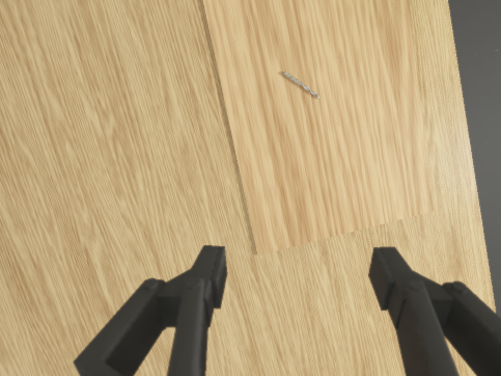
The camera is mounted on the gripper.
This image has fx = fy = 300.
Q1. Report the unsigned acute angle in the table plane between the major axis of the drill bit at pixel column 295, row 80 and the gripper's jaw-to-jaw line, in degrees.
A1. 32

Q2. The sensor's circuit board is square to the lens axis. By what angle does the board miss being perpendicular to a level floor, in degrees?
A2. 81

